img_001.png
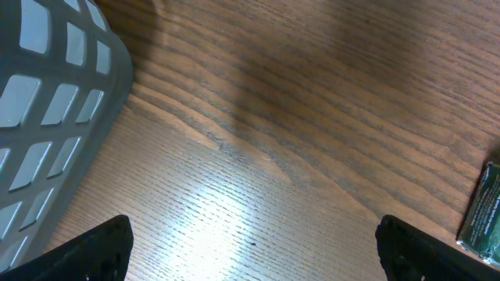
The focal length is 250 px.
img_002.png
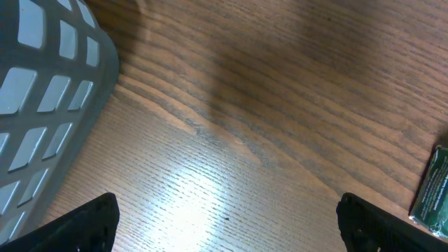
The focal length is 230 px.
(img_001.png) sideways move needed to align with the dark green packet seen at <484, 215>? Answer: right 16.0 cm
